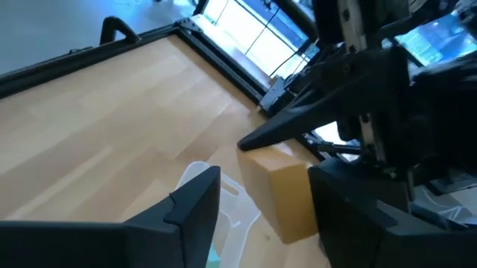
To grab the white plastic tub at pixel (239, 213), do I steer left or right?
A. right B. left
B

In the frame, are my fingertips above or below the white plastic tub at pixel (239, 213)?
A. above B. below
A

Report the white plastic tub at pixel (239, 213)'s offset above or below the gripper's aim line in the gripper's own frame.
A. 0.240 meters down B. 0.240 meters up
A

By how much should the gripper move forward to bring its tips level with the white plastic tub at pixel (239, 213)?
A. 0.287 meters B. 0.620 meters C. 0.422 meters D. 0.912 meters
A

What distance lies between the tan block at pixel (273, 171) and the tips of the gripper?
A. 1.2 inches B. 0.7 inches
B

